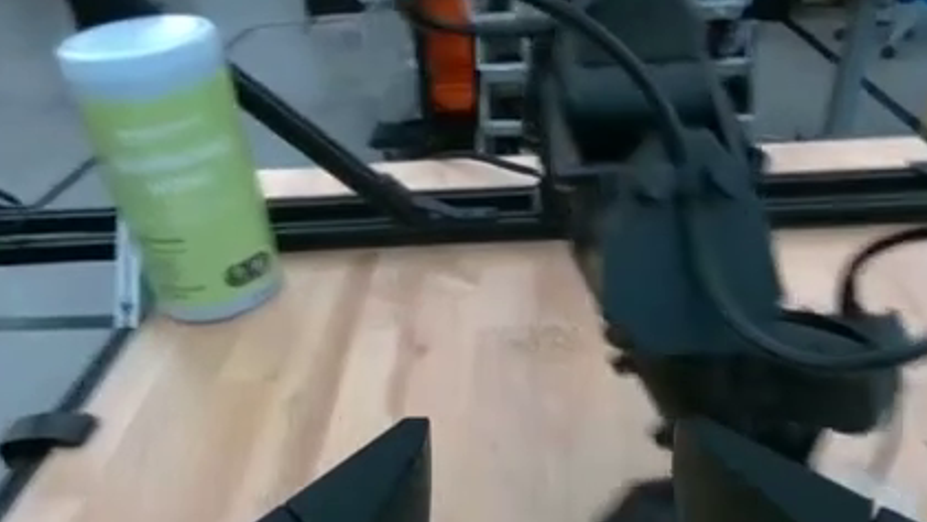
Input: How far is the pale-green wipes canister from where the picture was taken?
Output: 45.2 cm.
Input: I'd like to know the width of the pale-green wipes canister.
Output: 9.9 cm.
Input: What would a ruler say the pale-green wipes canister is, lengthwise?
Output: 22.2 cm.
